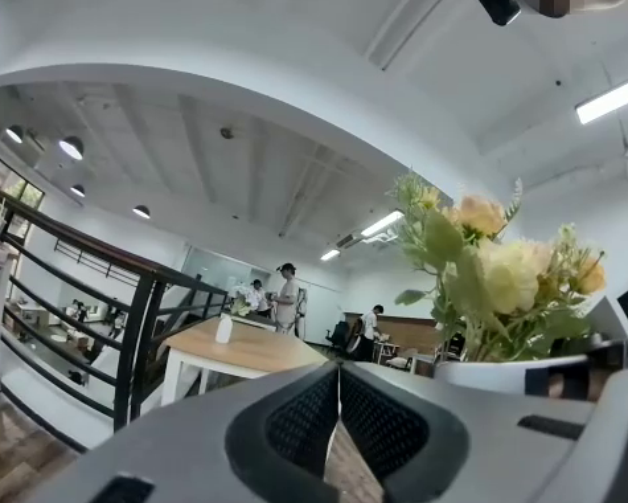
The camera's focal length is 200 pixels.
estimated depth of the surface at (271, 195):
479cm
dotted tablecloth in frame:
false
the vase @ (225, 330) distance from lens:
88cm
